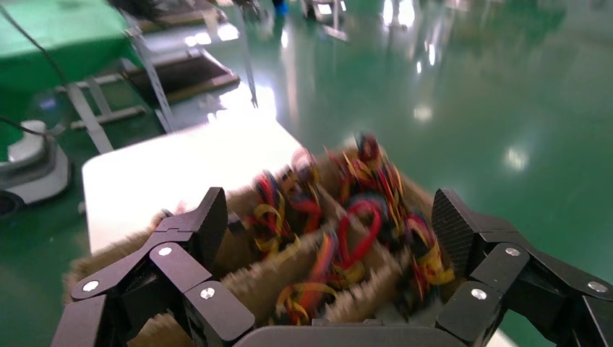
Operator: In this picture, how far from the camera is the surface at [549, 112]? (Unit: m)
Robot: 2.057 m
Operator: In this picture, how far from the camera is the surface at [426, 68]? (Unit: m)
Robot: 2.634 m
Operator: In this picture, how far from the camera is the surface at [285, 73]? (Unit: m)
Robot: 2.739 m
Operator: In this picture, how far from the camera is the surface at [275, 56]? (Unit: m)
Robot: 3.064 m
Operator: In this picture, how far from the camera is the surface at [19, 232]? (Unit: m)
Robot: 1.540 m
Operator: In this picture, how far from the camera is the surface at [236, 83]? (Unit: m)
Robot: 1.651 m
